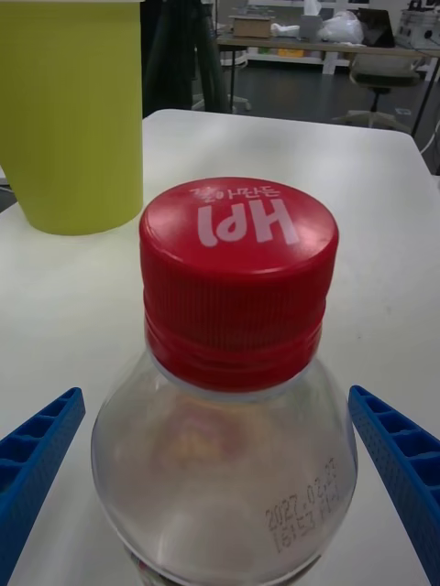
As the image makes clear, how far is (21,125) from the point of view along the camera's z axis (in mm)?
349

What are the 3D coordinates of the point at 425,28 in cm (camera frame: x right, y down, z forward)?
(121.5, -156.3, 209.6)

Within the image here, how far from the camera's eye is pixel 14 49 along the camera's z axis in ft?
0.990

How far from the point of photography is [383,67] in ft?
9.244

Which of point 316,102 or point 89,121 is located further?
point 316,102

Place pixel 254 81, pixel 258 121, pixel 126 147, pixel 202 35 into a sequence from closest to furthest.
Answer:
pixel 126 147 → pixel 258 121 → pixel 202 35 → pixel 254 81

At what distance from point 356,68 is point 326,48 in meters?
0.762

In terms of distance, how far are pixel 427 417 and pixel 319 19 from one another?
2.851m

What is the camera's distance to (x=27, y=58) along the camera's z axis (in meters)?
0.307

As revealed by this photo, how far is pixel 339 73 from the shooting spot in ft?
16.599

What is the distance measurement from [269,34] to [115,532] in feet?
9.546

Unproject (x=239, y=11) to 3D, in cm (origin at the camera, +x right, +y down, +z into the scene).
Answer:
(14.4, -193.2, 242.6)

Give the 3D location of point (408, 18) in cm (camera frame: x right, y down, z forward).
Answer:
(115.0, -167.6, 216.5)

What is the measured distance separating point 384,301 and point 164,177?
39.6 centimetres

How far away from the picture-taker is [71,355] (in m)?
0.301

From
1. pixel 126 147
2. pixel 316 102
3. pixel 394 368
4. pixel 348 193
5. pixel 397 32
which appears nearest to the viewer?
pixel 394 368

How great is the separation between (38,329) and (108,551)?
0.197m

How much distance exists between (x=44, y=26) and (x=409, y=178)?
0.565 metres

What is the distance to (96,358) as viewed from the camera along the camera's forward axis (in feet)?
0.984

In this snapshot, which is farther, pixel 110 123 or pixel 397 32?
pixel 397 32

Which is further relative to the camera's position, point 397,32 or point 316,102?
point 316,102

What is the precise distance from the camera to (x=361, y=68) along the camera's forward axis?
285.5 cm

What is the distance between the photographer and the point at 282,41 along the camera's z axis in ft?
7.674
